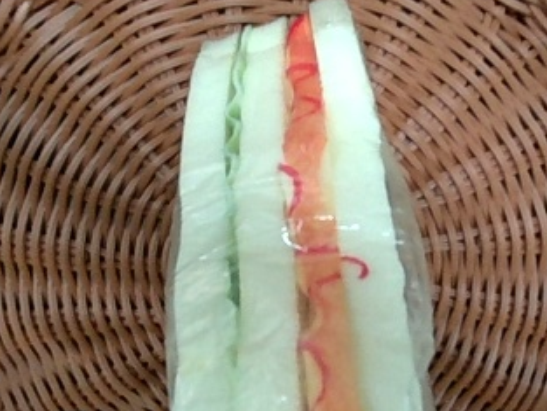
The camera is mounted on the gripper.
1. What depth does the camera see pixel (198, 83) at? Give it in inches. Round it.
Somewhere near 7 inches.
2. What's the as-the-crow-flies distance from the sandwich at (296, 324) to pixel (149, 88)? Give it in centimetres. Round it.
My estimate is 12 centimetres.
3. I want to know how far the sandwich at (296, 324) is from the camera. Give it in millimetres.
130 millimetres or so.
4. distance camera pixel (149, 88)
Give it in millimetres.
The camera is 221 millimetres from pixel (149, 88).
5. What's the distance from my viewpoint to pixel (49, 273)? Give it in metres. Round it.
About 0.23 metres.
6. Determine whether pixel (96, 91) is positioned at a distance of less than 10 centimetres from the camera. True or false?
False
